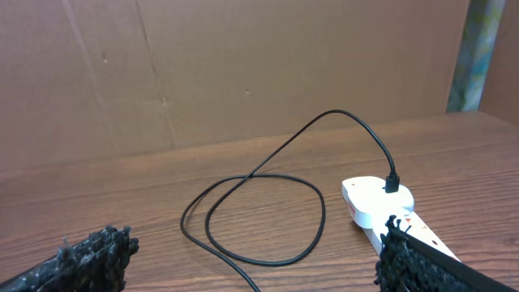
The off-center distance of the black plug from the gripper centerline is 0.152m right.
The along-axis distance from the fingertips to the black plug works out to 0.184m.
